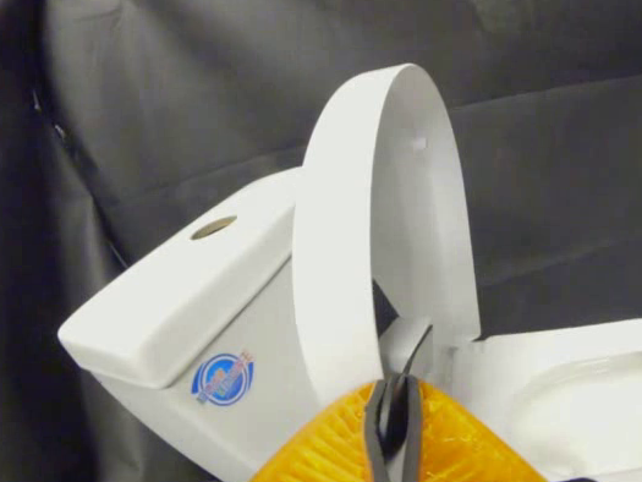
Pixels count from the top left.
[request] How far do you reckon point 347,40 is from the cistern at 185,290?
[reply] It's about 54.5cm.
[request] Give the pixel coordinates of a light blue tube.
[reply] I don't see any light blue tube in this image.
